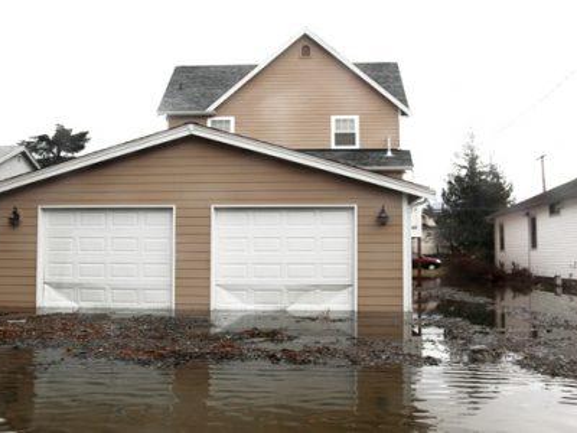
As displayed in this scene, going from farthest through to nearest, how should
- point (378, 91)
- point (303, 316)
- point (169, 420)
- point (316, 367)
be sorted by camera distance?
point (378, 91)
point (303, 316)
point (316, 367)
point (169, 420)

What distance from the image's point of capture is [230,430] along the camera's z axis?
14.8ft

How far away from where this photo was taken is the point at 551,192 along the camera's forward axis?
24664 mm

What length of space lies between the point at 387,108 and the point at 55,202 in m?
12.0

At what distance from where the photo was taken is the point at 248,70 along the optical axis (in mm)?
23540

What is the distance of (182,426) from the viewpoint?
4571 millimetres

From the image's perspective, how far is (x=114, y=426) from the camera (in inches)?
179

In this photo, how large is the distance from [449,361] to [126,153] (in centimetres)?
777

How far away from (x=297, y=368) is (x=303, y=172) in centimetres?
608

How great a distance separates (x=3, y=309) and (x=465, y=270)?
21716mm

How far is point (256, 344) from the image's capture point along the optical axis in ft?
26.9

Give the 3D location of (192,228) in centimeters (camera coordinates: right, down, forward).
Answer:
(-190, 24, 1219)

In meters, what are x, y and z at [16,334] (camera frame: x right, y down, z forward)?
(-3.87, 1.67, 8.71)

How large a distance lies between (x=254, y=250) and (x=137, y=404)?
7118mm

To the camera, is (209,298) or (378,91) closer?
(209,298)

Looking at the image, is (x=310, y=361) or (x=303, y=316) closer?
(x=310, y=361)

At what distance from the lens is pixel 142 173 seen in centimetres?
1239

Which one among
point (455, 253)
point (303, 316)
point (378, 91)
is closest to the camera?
point (303, 316)

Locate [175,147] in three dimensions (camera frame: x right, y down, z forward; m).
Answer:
(-2.28, -1.38, 12.42)

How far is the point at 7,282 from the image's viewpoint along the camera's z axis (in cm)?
1239

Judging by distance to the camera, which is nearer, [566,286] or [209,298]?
[209,298]

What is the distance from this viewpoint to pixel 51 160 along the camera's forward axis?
2057 inches

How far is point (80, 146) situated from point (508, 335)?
165 feet
